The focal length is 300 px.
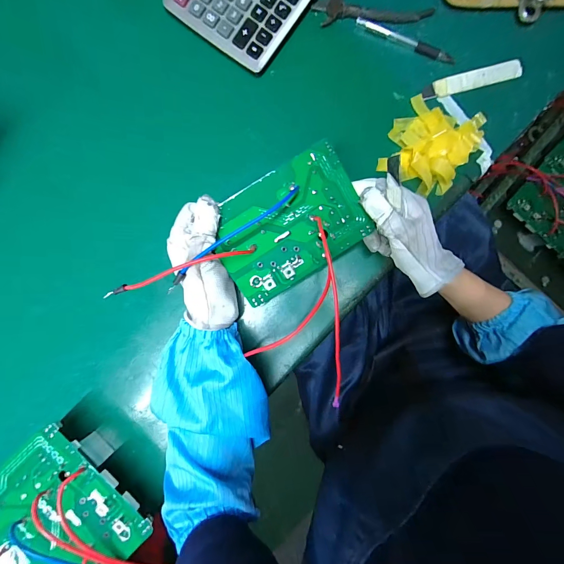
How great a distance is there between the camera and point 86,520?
313 millimetres

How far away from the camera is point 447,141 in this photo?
378 millimetres

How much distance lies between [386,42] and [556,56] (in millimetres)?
226

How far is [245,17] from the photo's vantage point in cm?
36.8

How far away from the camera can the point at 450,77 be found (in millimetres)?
390

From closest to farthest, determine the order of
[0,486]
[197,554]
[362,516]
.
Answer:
[362,516] < [197,554] < [0,486]

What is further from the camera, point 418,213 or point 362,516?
point 418,213

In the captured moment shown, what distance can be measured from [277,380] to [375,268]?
185 millimetres

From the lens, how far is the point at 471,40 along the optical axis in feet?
1.30

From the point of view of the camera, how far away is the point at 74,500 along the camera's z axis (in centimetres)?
31.2

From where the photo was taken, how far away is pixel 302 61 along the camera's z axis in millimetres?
387

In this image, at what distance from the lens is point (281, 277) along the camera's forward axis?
323mm

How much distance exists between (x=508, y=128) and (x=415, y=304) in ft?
0.88

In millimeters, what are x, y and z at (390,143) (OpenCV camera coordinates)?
(139, -177, 387)

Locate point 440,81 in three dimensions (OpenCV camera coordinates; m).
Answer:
(0.206, -0.259, 0.391)

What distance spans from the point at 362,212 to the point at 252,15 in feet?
0.93

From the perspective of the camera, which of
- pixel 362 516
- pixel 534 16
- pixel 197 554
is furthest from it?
pixel 534 16

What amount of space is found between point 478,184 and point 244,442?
854 millimetres

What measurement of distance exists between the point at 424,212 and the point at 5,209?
0.51 metres

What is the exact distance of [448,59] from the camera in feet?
1.29

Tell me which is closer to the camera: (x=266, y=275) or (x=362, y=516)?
(x=362, y=516)

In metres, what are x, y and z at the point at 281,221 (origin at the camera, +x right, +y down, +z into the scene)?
(0.000, -0.063, 0.314)

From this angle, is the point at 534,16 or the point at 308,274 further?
the point at 534,16
